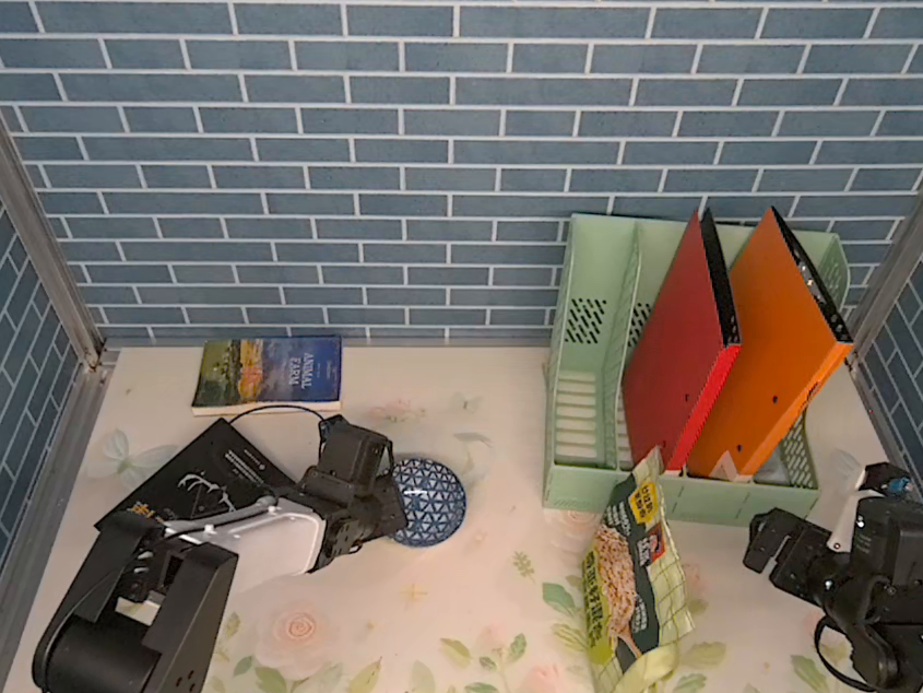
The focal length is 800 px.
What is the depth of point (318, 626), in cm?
93.7
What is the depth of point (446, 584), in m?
0.979
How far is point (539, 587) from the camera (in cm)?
97.8
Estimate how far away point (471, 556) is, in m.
1.007
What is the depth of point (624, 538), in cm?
86.5
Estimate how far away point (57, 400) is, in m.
1.189
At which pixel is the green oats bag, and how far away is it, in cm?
(637, 618), 81.0 cm
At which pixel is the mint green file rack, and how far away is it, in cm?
(611, 271), 106.4 cm
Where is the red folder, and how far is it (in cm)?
(676, 372), 83.2 cm
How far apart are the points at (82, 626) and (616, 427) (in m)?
0.763
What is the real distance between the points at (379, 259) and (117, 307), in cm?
41.2
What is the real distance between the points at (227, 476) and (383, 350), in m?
0.329
